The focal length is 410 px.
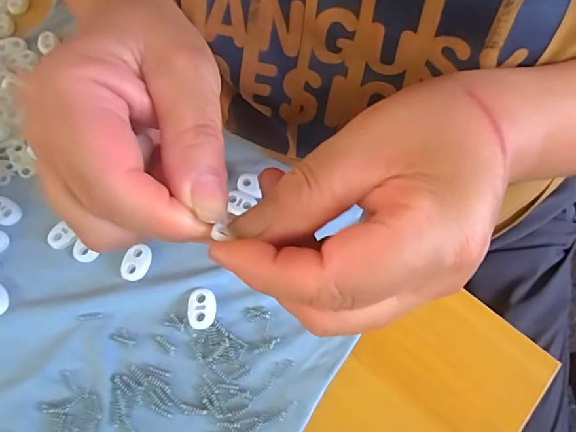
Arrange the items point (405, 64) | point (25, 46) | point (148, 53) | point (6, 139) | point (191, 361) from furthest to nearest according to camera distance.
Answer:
1. point (25, 46)
2. point (6, 139)
3. point (191, 361)
4. point (405, 64)
5. point (148, 53)

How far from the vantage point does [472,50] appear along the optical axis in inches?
6.86

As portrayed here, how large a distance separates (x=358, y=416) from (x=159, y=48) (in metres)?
0.195

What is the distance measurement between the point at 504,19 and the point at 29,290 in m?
0.272

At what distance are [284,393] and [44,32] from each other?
0.317 meters

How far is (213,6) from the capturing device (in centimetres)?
19.9

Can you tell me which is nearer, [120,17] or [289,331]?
[120,17]

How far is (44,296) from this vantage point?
23.3cm

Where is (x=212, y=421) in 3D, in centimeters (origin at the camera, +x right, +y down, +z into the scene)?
(-3.8, 10.3, 20.5)

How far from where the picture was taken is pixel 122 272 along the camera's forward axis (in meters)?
0.235

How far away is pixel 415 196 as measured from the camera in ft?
0.395

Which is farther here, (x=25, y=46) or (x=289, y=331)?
(x=25, y=46)

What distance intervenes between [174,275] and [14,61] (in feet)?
0.698

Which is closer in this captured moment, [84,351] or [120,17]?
[120,17]

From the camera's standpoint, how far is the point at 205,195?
13.9cm

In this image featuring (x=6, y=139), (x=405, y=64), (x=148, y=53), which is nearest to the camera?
(x=148, y=53)

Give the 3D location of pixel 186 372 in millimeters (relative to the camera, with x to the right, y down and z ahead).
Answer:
(-53, 82, 216)

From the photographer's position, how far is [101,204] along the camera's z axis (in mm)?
126

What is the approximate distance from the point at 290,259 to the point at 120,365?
146 mm

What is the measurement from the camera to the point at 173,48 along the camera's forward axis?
0.146 metres

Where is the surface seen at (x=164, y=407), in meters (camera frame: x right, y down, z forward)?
(-0.063, 0.097, 0.208)

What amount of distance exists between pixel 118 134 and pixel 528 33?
163mm

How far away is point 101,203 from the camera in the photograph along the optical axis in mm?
126
